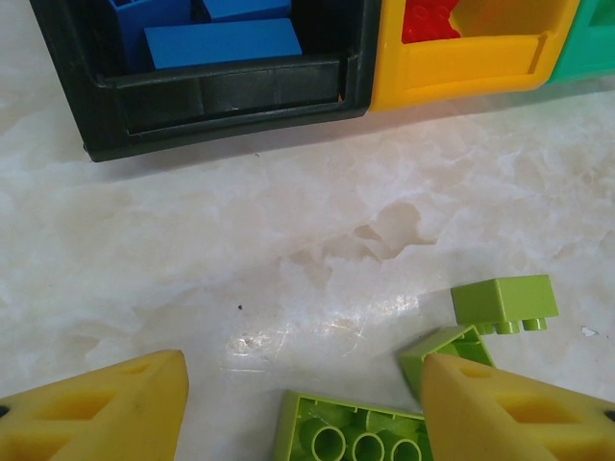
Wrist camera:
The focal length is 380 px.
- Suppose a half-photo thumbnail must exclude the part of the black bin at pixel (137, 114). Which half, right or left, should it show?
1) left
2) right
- 2)
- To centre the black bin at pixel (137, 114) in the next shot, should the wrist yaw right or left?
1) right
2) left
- 2)
